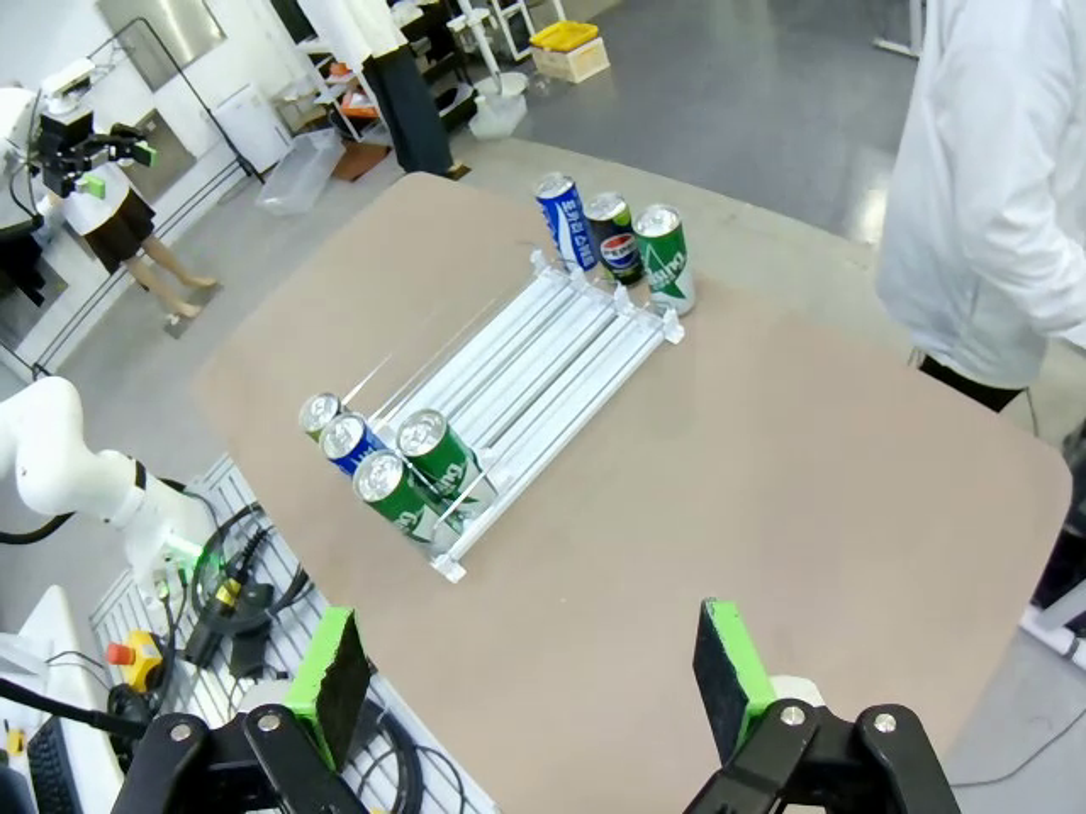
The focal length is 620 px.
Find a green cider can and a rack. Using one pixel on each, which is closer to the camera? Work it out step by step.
Green cider can: pixel (657, 228), depth ≈ 61.7 cm
Rack: pixel (533, 365), depth ≈ 73.3 cm
Comparison: 61.7 < 73.3
Answer: green cider can
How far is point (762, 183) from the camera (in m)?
2.12
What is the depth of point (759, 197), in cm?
208.4
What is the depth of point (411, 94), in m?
2.32
